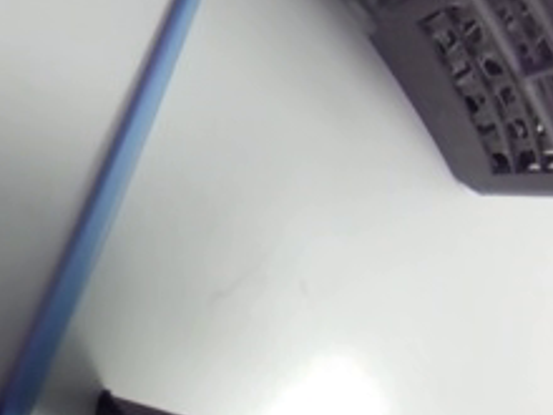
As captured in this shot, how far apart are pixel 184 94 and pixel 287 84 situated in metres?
0.023

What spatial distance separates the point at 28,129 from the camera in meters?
0.101

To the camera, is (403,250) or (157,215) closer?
(157,215)

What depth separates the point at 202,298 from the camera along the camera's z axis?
0.114 m

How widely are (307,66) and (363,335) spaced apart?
0.197ft

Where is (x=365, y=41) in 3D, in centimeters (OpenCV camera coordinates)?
(2.3, -3.8, 13.0)

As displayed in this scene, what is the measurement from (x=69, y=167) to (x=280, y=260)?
47 mm

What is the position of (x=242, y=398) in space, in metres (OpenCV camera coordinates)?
(-0.006, 0.040, 0.118)

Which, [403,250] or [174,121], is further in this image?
[403,250]

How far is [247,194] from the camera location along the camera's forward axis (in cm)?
11.8

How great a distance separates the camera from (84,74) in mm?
105

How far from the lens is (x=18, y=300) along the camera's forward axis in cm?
10.0

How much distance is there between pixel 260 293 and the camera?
0.119m

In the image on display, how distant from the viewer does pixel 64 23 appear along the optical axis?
0.104 meters

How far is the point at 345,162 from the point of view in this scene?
127mm

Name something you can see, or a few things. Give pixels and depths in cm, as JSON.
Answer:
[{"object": "blue stick", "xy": [121, 162], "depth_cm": 10.8}]

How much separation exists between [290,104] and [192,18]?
0.027 m
